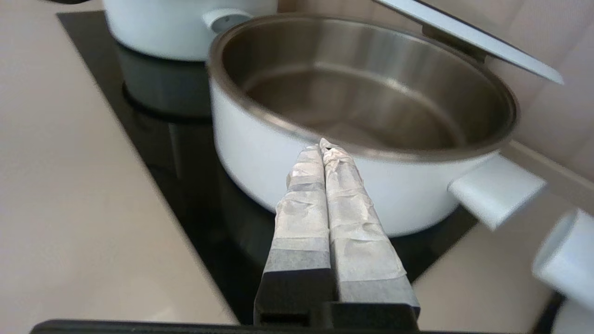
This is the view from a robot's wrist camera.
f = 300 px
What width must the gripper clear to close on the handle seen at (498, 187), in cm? To fit around the handle seen at (498, 187), the fingers should spread 4.4 centimeters.
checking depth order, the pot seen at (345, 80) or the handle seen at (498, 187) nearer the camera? Checking the pot seen at (345, 80) against the handle seen at (498, 187), the one with less depth is the handle.
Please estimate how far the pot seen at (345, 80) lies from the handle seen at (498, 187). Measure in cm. The vector from the pot seen at (345, 80) to the handle seen at (498, 187) has a length of 29.2 centimeters.
